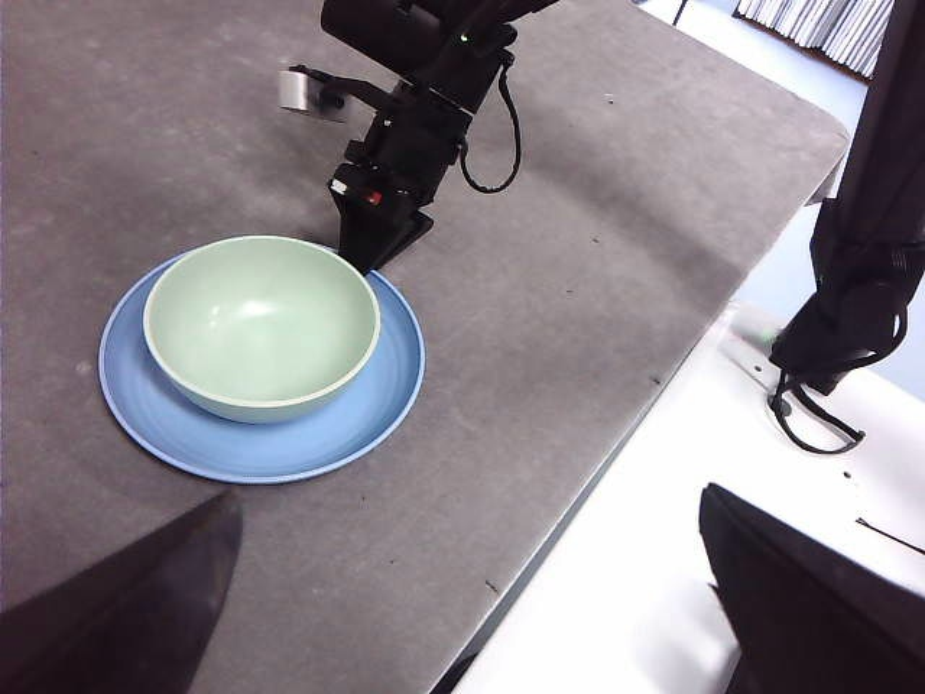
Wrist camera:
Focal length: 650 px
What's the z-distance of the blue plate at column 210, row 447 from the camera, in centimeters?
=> 39.8 cm
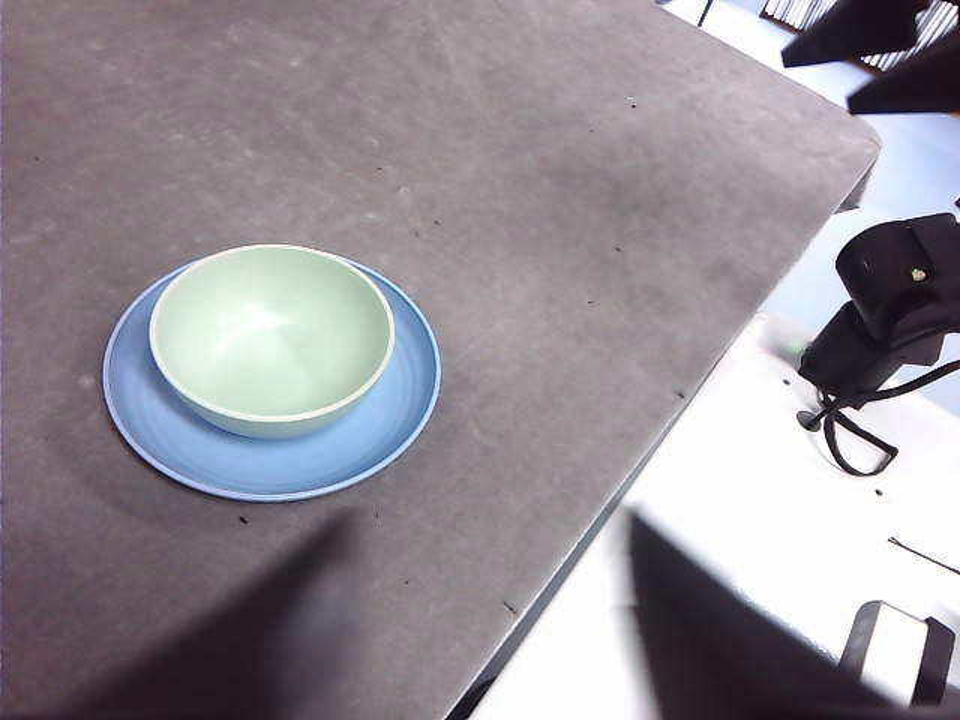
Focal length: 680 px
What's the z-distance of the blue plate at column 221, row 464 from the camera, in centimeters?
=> 39.9 cm
